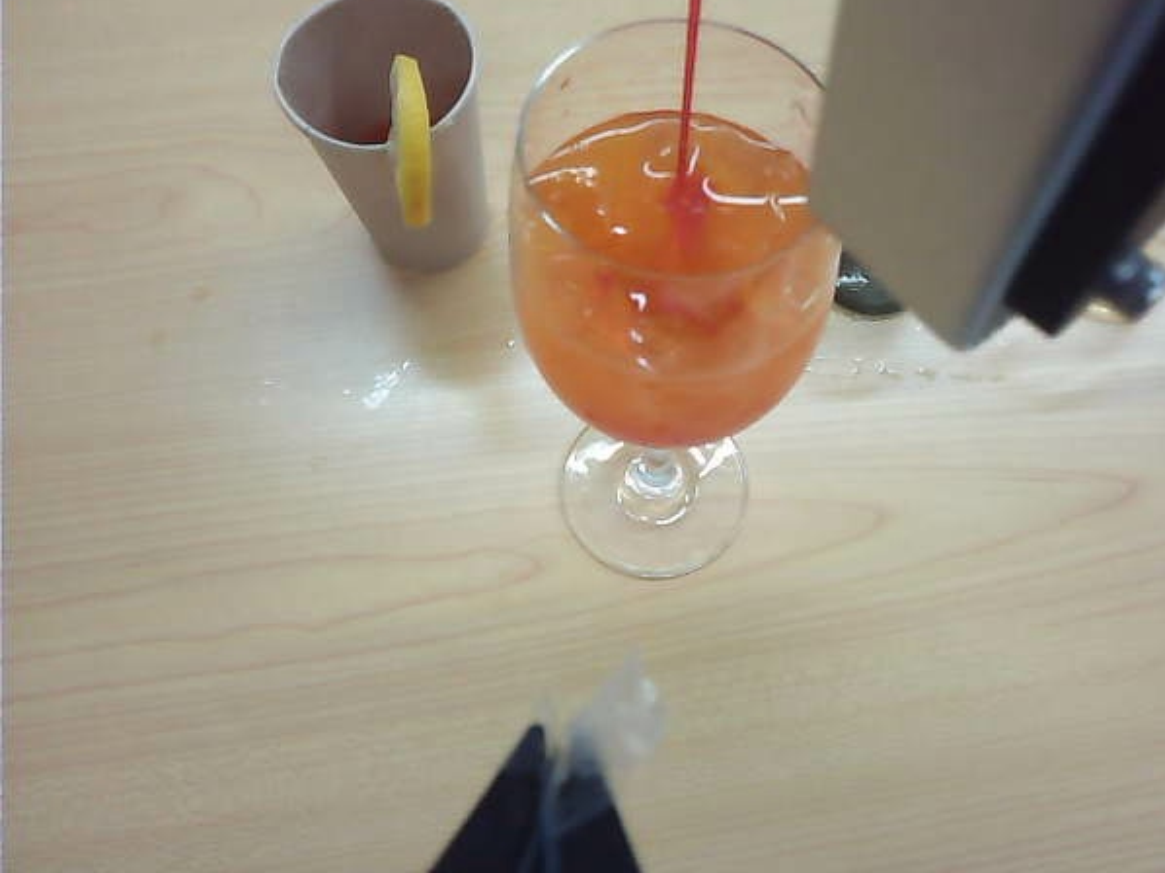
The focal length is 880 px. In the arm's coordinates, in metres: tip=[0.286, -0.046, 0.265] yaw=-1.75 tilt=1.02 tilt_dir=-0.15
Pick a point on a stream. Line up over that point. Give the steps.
Stream: at (694, 36)
Where the gripper would land: (630, 861)
Offset right in the image ≈ 0.016 m
Offset up in the image ≈ 0.146 m
Image right, in the arm's axes = (cos(yaw), sin(yaw)) = (cos(-1.75), sin(-1.75)) = (-0.178, -0.984)
Image up, in the arm's axes = (-sin(yaw), cos(yaw)) = (0.984, -0.178)
Move = offset right * image right + offset up * image up = 0.016 * (-0.178, -0.984) + 0.146 * (0.984, -0.178) = (0.141, -0.042) m
Goal = tip + move = (0.286, -0.046) + (0.141, -0.042) = (0.427, -0.088) m
Length of the move = sqrt(0.141^2 + (-0.042)^2) = 0.147 m
Lined up before the move (within 0.02 m)? 0.147 >= 0.02, so no
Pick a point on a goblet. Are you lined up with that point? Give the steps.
Goblet: at (665, 291)
Where the gripper would land: (630, 861)
Offset right in the image ≈ 0.011 m
Offset up in the image ≈ 0.089 m
Image right, in the arm's axes = (cos(yaw), sin(yaw)) = (cos(-1.75), sin(-1.75)) = (-0.178, -0.984)
Image up, in the arm's axes = (-sin(yaw), cos(yaw)) = (0.984, -0.178)
Move = offset right * image right + offset up * image up = 0.011 * (-0.178, -0.984) + 0.089 * (0.984, -0.178) = (0.086, -0.027) m
Goal = tip + move = (0.286, -0.046) + (0.086, -0.027) = (0.372, -0.073) m
Length of the move = sqrt(0.086^2 + (-0.027)^2) = 0.090 m
Lined up (within 0.02 m)? 0.090 >= 0.02, so no
